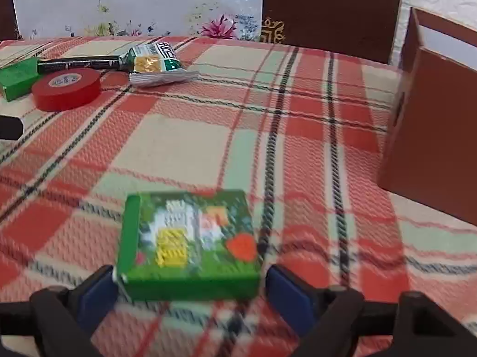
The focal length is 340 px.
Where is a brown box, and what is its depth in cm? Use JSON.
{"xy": [470, 147], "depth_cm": 15.2}
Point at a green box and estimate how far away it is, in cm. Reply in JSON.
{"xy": [186, 245], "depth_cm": 13.3}
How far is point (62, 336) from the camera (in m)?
0.07
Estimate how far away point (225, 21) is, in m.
0.46
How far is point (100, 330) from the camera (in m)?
0.13
